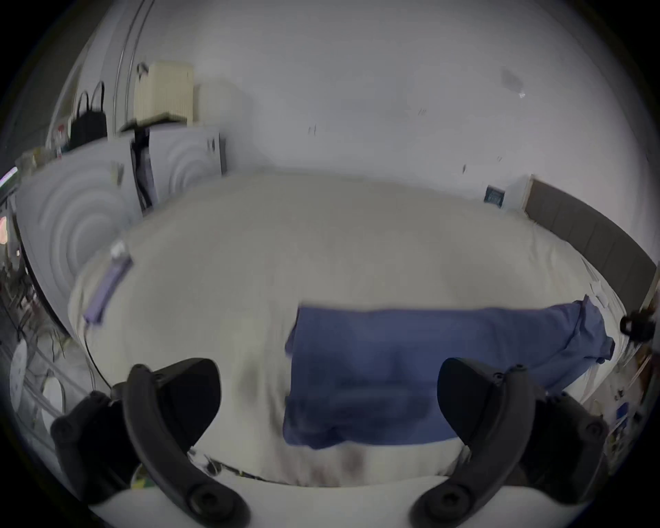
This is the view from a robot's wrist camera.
Operator: Kindly provide the distance between the spot at pixel (x=407, y=410) and the spot at pixel (x=457, y=190). Report lengths in mm.
Robot: 1352 millimeters
Operator: From this vantage point, how far off is the spot at pixel (x=407, y=410)? Report lengths in mm.
Robot: 132 millimeters
Operator: Give me the range from the camera to the spot at pixel (x=218, y=125). Report lengths in mm.
Robot: 1005 millimeters
Operator: The spot at pixel (x=493, y=280) or the spot at pixel (x=457, y=190): which one is nearer the camera?
Robot: the spot at pixel (x=493, y=280)
Operator: How far from the camera would you say the spot at pixel (x=393, y=325) is? Report lengths in mm.
Robot: 214 millimeters
Operator: How far away does the spot at pixel (x=185, y=310) sit from the point where this was shot? Report lengths in mm.
Robot: 208 millimeters
Operator: What's the range from the camera to the spot at pixel (x=370, y=304)? Report lengths in mm.
Robot: 242 millimeters
